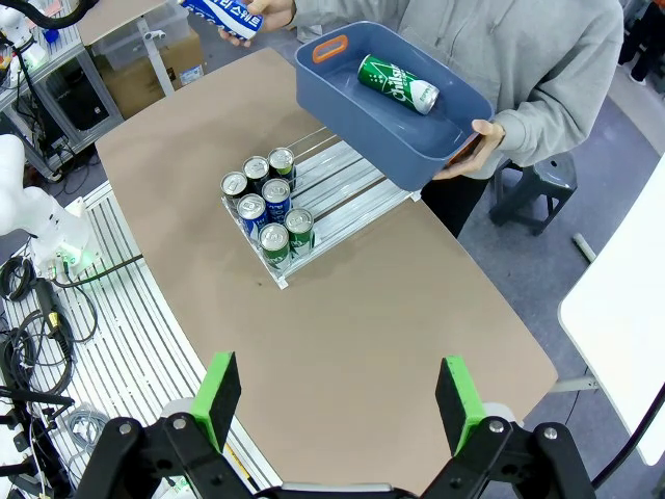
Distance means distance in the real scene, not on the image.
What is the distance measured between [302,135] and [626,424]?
110.7 cm

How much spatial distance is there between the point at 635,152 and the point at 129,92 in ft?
11.596

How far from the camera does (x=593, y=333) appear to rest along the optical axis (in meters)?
0.749

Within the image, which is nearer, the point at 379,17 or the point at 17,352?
the point at 379,17

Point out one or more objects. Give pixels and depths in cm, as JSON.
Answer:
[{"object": "dispenser", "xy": [343, 182], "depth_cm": 84.1}]

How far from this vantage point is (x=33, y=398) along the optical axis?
22.58 inches

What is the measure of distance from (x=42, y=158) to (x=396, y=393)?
6.935ft

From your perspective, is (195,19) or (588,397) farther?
(195,19)

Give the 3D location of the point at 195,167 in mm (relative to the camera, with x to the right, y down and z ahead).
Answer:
(-328, -219, 847)

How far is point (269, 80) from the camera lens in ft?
3.133

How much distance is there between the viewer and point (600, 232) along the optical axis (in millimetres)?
1869

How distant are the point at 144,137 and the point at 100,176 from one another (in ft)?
4.078

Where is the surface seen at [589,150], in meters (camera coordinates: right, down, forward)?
(1.795, -0.752, 2.087)

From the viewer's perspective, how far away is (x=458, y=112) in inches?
24.63

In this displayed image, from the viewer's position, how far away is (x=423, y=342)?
2.392 feet

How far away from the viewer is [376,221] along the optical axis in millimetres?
815

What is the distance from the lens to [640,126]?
7.383 ft

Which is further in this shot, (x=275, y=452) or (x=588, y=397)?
(x=588, y=397)
